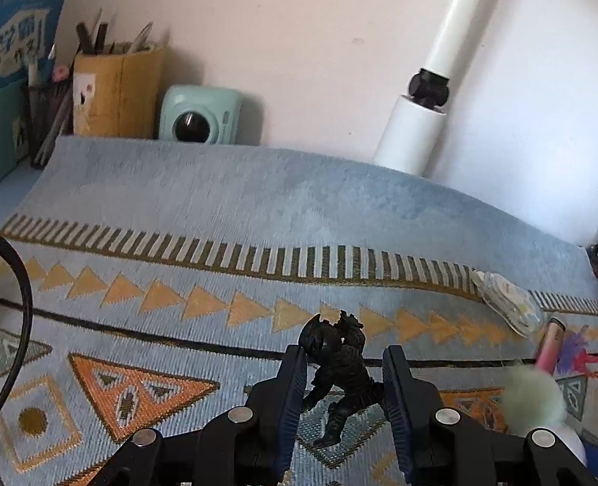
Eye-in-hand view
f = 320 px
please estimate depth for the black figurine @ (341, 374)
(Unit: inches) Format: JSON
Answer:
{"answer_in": 4.3}
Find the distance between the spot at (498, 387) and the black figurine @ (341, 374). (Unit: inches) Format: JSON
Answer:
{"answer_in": 5.2}
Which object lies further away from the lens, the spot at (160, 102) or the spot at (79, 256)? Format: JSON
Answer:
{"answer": "spot at (160, 102)"}
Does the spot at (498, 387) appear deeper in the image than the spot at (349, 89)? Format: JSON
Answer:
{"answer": false}
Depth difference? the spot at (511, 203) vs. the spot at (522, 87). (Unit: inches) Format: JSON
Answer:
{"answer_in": 3.5}
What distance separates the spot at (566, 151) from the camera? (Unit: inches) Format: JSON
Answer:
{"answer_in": 12.3}
